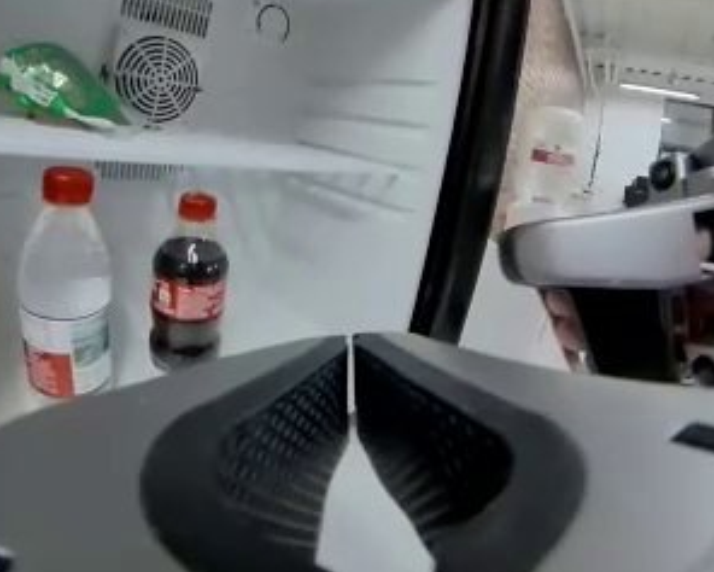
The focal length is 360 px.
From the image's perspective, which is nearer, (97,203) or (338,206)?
(97,203)

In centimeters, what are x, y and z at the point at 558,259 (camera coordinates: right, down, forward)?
(7.9, -0.7, 13.7)

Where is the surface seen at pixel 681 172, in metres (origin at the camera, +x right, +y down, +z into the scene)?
(0.182, -0.048, 0.160)

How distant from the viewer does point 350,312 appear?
1.310 feet

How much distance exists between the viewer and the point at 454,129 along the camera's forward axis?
0.972 feet

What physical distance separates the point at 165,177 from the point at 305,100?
0.181m

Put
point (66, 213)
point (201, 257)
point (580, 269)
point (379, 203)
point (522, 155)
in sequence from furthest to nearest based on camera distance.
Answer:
point (522, 155), point (379, 203), point (201, 257), point (66, 213), point (580, 269)

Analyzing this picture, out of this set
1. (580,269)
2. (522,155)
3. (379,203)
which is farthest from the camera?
(522,155)

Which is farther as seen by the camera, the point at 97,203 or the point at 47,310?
the point at 97,203

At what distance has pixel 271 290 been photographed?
0.467 metres

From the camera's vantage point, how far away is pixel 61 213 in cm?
18.3

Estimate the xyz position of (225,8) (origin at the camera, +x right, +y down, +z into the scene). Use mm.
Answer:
(-133, -266, 274)

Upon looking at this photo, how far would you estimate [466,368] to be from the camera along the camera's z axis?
9.5 cm

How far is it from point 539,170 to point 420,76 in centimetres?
146.7

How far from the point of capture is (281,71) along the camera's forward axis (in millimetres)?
356

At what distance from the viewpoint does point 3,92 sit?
14.5cm

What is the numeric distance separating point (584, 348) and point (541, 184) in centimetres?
160.2

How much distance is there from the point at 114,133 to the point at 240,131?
194 millimetres

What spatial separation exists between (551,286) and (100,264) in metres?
0.256

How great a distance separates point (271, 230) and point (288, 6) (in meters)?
0.272

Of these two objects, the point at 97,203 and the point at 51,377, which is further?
the point at 97,203

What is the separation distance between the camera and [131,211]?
311 mm

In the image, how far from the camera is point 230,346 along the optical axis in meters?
0.477
